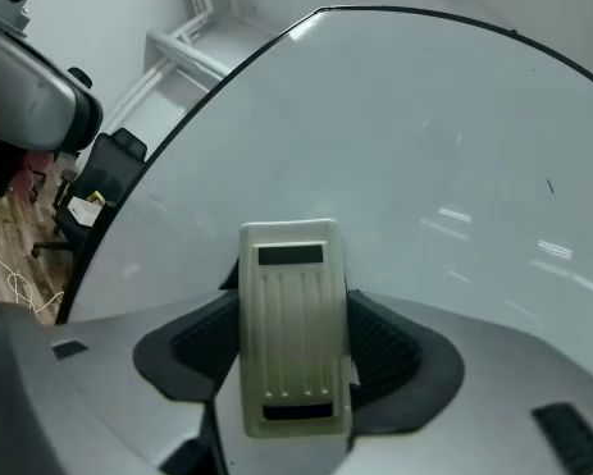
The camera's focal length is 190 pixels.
Give me the range from the camera to the surface at (136, 126). No need to be exact.
1.8 m
Give a pixel on an eraser, and its distance along the optical axis in meters.
(290, 323), 0.1 m
What's the as-the-crow-flies distance from the surface at (191, 85) to the surface at (140, 74)? No need to be exact.
0.8 m
Point to a whiteboard, then give the depth in meters.
(456, 156), 0.1 m
